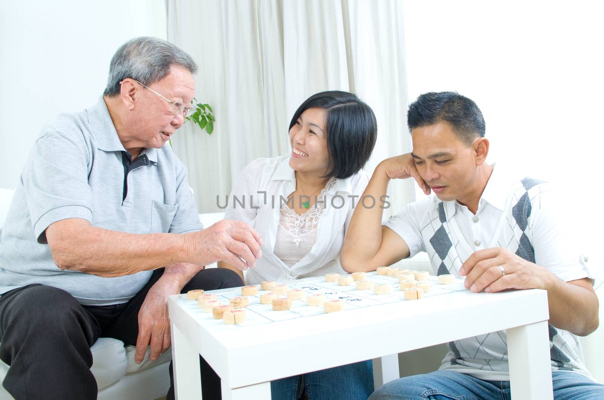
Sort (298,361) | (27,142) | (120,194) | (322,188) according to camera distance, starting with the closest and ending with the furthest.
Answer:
(298,361) < (120,194) < (322,188) < (27,142)

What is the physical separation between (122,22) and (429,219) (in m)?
3.28

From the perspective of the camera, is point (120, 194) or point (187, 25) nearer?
point (120, 194)

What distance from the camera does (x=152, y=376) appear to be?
144 centimetres

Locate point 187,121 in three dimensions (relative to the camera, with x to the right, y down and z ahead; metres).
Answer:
(-0.96, -0.66, 3.91)

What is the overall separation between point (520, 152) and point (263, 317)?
1732 mm

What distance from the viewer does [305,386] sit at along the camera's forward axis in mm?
1473

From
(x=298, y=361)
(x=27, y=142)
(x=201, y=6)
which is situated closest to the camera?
(x=298, y=361)

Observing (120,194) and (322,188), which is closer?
(120,194)

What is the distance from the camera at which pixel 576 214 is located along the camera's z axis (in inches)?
53.0

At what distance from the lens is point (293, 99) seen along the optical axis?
3.12 meters

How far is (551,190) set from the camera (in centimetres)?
123

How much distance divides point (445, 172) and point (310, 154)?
0.55m

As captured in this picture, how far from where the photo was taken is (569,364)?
114 cm

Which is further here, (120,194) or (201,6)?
(201,6)

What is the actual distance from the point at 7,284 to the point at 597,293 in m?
1.67

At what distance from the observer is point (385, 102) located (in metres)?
2.61

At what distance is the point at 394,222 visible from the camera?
5.12 ft

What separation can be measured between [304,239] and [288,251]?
0.08 metres

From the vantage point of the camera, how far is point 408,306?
2.66 ft

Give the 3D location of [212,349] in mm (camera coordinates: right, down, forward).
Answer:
(-132, 221, 685)

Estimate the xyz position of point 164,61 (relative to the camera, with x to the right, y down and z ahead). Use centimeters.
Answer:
(-42, -42, 141)

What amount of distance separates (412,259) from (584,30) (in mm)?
1203
